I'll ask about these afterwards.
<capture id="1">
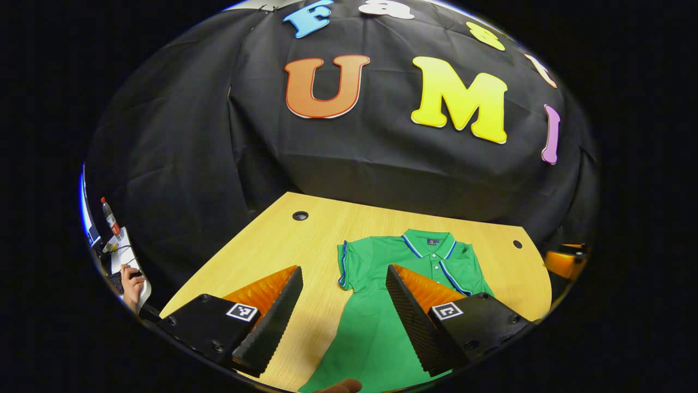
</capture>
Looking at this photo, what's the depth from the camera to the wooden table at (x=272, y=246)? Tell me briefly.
Looks like 15.8 inches.
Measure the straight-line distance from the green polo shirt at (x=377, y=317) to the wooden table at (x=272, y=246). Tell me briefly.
12.1 inches or so.
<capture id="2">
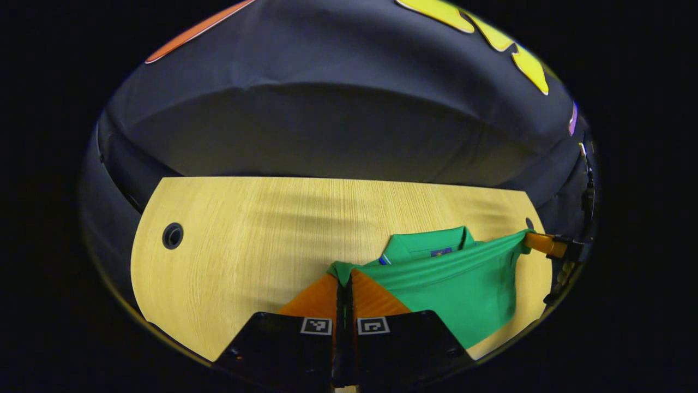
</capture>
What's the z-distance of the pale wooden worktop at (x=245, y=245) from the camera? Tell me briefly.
It's roughly 7.6 inches from the lens.
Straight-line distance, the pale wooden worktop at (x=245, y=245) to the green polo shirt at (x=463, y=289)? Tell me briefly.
Somewhere around 12.2 inches.
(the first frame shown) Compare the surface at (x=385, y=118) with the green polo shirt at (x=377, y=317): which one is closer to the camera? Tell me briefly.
The nearer one is the green polo shirt at (x=377, y=317).
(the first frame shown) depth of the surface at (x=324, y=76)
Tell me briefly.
Approximately 18.0 inches.
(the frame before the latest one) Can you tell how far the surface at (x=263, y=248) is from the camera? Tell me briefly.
I'd say 15.2 inches.
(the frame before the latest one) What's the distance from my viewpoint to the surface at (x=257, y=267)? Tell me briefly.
Estimated at 13.0 inches.
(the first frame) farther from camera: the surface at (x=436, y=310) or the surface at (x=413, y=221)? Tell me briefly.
The surface at (x=413, y=221) is the more distant one.
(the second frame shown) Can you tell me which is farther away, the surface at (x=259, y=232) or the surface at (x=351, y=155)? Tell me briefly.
Farther: the surface at (x=351, y=155)
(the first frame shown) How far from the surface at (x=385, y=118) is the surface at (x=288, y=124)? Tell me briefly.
My estimate is 13.2 inches.
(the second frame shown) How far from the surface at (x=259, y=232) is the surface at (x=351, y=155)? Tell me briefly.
Around 7.1 inches.
